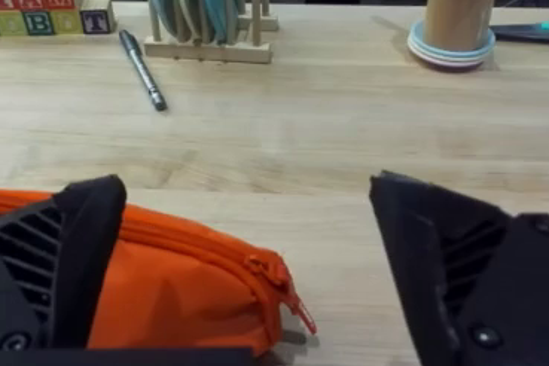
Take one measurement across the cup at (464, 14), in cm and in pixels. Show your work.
Real size ≈ 5.4 cm
Opposite edges: (427, 8), (488, 18)
Size in pixels = √((488 - 427)² + (18 - 8)²) = 62 px
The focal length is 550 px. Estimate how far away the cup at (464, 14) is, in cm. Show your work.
Distance from the camera = focal length × real size / size in pixels = 550 × 5.4 / 62 = 47.9 cm
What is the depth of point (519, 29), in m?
0.563
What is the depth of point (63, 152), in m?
0.439
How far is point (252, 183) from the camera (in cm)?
40.9
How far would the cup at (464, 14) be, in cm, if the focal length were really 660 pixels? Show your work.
Distance from the camera = focal length × real size / size in pixels = 660 × 5.4 / 62 = 57.5 cm
